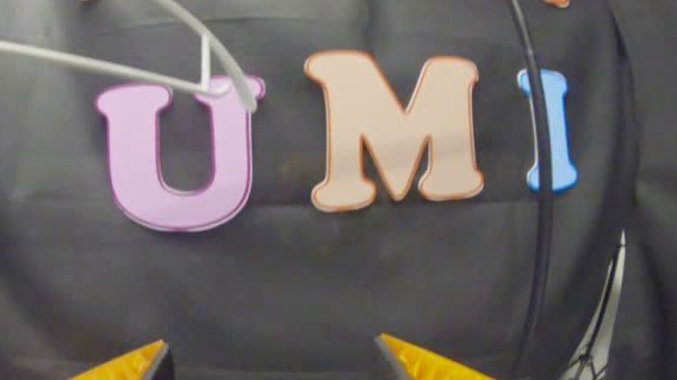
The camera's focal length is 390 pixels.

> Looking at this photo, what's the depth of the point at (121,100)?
577 millimeters
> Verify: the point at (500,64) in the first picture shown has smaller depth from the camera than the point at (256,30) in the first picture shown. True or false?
false
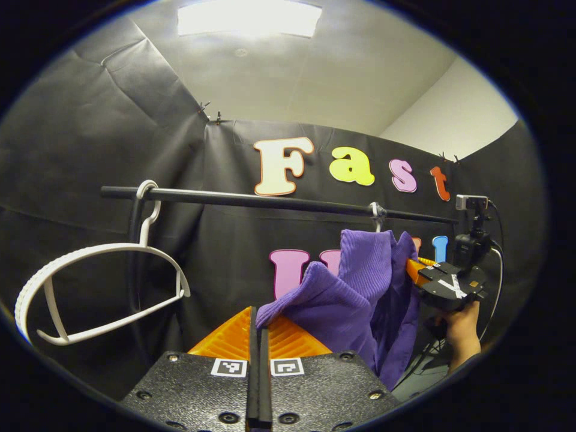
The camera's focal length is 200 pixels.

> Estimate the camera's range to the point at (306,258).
747 millimeters
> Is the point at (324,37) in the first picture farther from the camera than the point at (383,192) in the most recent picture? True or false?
false
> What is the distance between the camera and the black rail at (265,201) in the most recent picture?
238 millimeters
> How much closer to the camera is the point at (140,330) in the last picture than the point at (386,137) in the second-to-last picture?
329 millimeters
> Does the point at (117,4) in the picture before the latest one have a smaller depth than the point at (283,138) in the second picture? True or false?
true
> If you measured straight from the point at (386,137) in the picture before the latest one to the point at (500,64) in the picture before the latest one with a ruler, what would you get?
343 millimeters
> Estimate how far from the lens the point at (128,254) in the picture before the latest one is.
568 millimeters
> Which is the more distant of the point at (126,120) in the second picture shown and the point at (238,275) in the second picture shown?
the point at (238,275) in the second picture shown
